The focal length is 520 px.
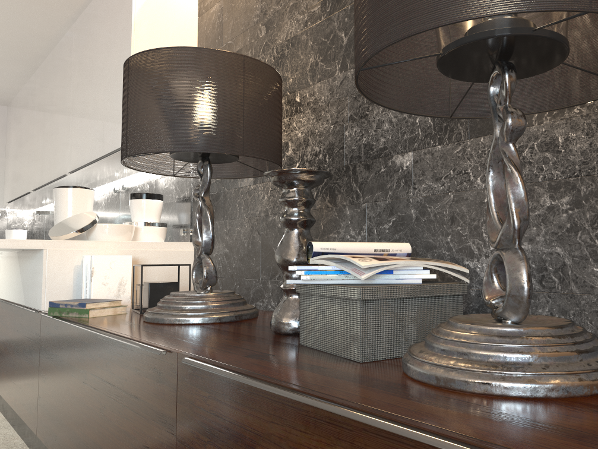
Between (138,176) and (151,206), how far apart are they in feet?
2.17

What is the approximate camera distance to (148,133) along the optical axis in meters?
1.82

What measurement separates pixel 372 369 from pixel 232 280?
157 centimetres

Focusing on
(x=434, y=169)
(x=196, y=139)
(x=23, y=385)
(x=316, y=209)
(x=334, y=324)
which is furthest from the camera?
(x=23, y=385)

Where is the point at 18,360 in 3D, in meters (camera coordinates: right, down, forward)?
(-1.40, 0.68, 2.81)

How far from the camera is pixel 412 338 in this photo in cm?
115

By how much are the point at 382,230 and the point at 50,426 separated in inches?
61.6

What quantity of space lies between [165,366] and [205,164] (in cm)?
91

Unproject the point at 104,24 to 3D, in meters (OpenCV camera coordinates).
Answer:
(-1.11, -1.15, 3.13)

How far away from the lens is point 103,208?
4098mm

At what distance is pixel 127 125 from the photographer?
190 centimetres

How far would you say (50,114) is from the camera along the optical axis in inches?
163

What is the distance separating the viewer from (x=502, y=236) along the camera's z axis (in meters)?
0.96

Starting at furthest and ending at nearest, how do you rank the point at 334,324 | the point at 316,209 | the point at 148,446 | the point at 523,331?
the point at 316,209, the point at 148,446, the point at 334,324, the point at 523,331

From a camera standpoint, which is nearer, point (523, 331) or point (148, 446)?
point (523, 331)

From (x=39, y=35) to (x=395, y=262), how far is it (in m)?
3.70

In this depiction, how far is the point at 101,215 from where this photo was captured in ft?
13.6

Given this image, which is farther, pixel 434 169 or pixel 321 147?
pixel 321 147

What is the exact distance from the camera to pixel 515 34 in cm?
89

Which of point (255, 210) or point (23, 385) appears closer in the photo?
point (255, 210)

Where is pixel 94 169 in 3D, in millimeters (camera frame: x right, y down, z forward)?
(-1254, -340, 3386)

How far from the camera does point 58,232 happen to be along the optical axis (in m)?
2.64

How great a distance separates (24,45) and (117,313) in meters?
2.84
